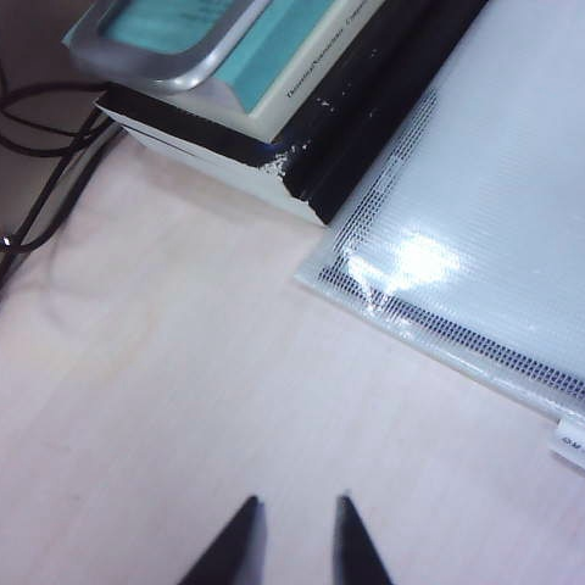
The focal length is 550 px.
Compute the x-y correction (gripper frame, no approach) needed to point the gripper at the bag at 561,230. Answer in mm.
right by 118 mm; down by 35 mm
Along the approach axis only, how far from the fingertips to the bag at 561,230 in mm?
roughly 212 mm
